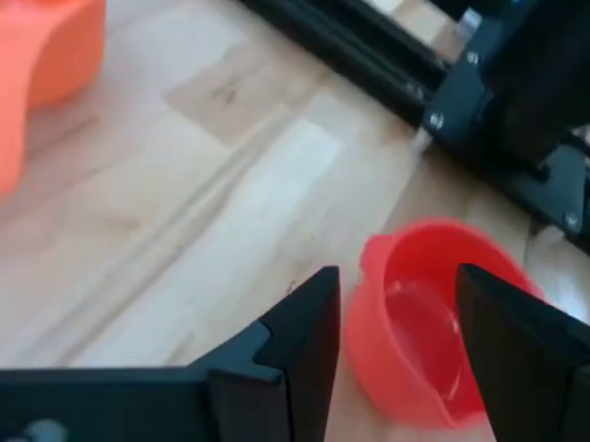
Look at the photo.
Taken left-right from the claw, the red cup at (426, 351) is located 2.1 cm to the right.
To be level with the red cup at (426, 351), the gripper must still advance 6.3 cm.
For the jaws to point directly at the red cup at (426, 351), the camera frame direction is down.
